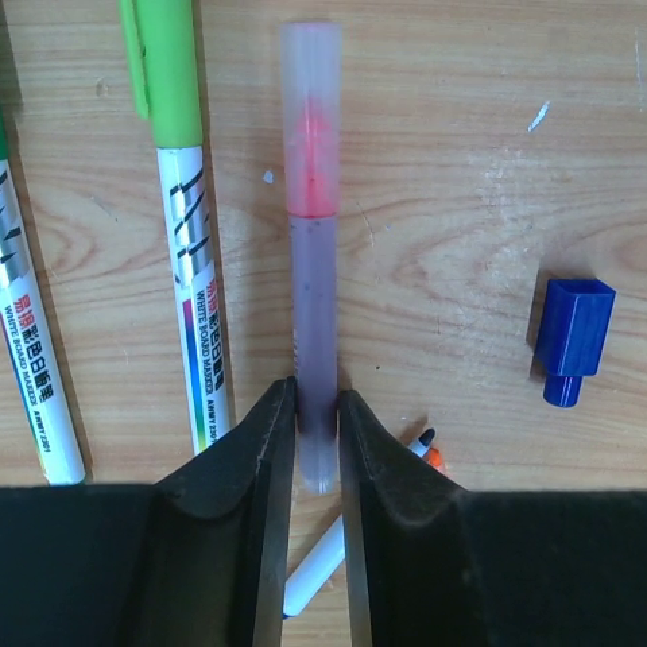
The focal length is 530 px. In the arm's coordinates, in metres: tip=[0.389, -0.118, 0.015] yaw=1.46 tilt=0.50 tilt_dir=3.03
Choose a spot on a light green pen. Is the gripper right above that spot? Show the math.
Light green pen: at (158, 26)
Going straight down, the gripper lands at: (315, 393)
Offset right in the image ≈ -0.032 m
Offset up in the image ≈ 0.089 m
Image right, in the arm's axes = (cos(yaw), sin(yaw)) = (cos(1.46), sin(1.46)) = (0.111, 0.994)
Image up, in the arm's axes = (-sin(yaw), cos(yaw)) = (-0.994, 0.111)
Move = offset right × image right + offset up × image up = -0.032 × (0.111, 0.994) + 0.089 × (-0.994, 0.111) = (-0.092, -0.022) m
Target = tip + move = (0.389, -0.118) + (-0.092, -0.022) = (0.297, -0.140) m
Distance to move = √((-0.092)² + (-0.022)²) = 0.095 m
Lined up (within 0.02 m)? 0.095 ≥ 0.02, so no
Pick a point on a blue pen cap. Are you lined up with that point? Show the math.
Blue pen cap: at (577, 306)
Going straight down, the gripper lands at: (315, 393)
Offset right in the image ≈ 0.064 m
Offset up in the image ≈ 0.031 m
Image right, in the arm's axes = (cos(yaw), sin(yaw)) = (cos(1.46), sin(1.46)) = (0.111, 0.994)
Image up, in the arm's axes = (-sin(yaw), cos(yaw)) = (-0.994, 0.111)
Move = offset right × image right + offset up × image up = 0.064 × (0.111, 0.994) + 0.031 × (-0.994, 0.111) = (-0.024, 0.067) m
Target = tip + move = (0.389, -0.118) + (-0.024, 0.067) = (0.365, -0.051) m
Distance to move = √((-0.024)² + 0.067²) = 0.071 m
Lined up (within 0.02 m)? 0.071 ≥ 0.02, so no
